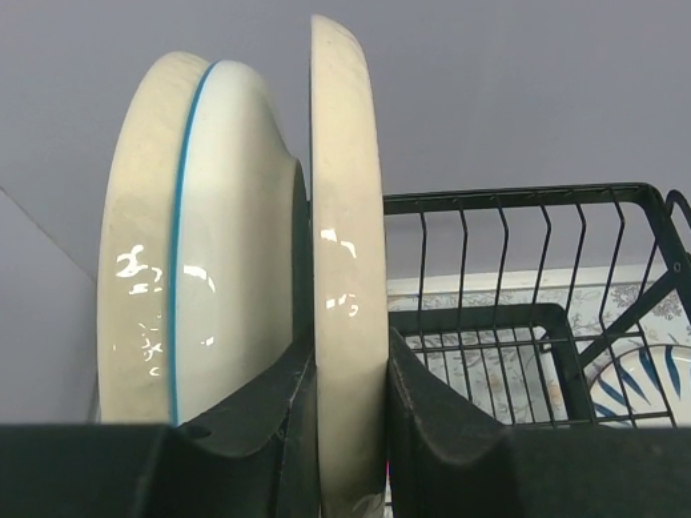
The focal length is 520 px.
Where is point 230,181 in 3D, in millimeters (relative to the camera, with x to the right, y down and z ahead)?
(-26, -18, 120)

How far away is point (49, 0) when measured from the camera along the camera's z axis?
0.982 ft

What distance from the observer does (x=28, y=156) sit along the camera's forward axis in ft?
1.309

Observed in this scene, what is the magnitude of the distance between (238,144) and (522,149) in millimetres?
339

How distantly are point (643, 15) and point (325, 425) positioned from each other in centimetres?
33.8

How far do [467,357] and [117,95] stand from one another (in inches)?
14.76

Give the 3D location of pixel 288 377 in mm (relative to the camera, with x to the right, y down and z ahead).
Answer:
(-11, 23, 101)

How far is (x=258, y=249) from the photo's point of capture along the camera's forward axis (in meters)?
0.124

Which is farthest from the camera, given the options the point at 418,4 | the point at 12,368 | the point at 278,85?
the point at 12,368

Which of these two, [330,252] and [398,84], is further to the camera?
[398,84]

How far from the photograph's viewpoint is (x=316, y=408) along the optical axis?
0.092 meters

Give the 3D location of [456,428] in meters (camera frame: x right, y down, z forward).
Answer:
(0.016, 0.025, 0.076)

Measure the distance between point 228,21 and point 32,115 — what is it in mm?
162

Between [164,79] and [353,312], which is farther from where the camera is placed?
[164,79]

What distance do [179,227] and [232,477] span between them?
0.081 metres

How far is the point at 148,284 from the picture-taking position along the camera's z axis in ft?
0.372

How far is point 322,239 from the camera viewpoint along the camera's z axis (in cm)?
10.9

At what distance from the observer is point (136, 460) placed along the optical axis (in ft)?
0.106

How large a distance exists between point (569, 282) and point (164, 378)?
1.696 feet

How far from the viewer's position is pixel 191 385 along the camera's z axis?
0.112 m

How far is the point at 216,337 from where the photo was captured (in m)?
0.113

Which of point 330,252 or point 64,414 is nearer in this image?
point 330,252

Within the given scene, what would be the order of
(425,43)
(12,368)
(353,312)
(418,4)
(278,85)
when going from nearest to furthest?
(353,312), (418,4), (425,43), (278,85), (12,368)
